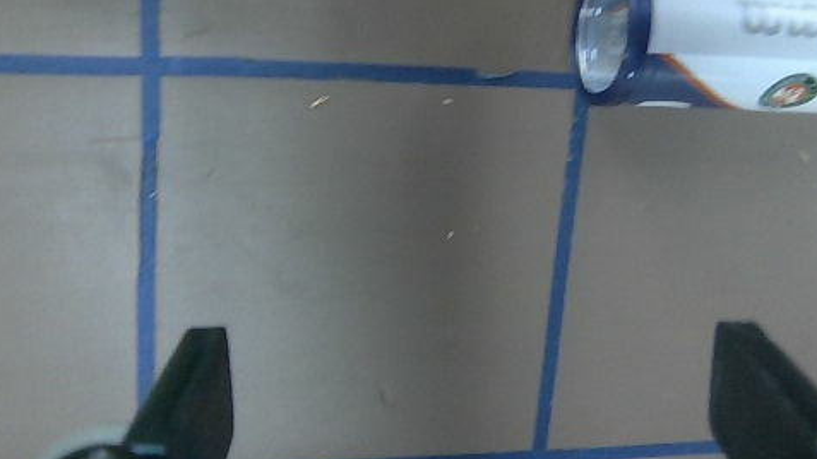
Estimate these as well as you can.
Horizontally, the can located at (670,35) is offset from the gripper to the right.
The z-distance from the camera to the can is thirty-eight centimetres.
